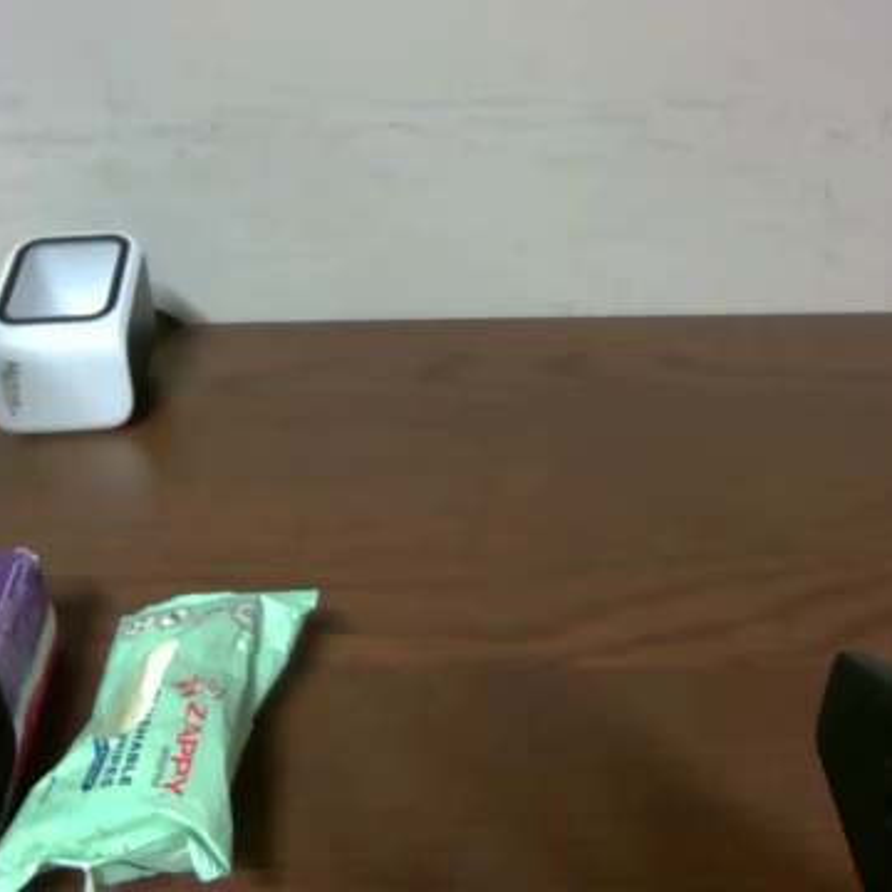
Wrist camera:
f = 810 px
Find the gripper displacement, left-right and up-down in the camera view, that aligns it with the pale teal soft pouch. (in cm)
left 7.8; down 11.6

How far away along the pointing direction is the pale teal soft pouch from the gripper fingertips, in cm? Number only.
8.7

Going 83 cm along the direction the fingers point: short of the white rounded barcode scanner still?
no

